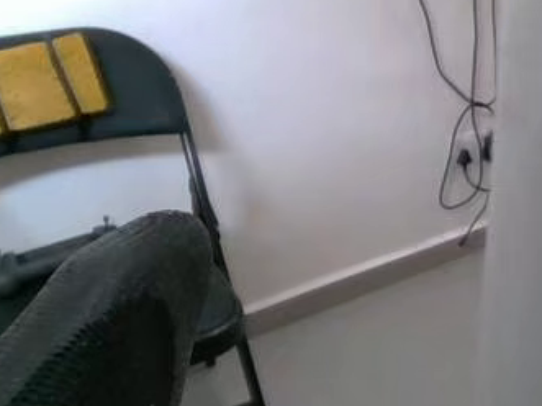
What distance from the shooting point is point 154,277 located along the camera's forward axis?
0.084 meters

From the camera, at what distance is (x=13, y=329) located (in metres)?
0.076

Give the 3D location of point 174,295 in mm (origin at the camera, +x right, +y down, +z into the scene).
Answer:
(-12, 11, 87)

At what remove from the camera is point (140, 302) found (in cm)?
8.0

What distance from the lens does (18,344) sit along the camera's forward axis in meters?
0.073

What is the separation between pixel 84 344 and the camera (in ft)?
0.237

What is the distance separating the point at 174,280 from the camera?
0.288 ft

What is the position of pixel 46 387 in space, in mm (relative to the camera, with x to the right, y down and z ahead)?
(-21, 17, 68)

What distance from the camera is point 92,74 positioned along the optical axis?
3.289 ft

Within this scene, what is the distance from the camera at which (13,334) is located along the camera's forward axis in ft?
0.245

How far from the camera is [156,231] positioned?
0.302 feet

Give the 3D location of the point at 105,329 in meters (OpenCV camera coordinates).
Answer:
(-0.017, 0.013, 0.075)
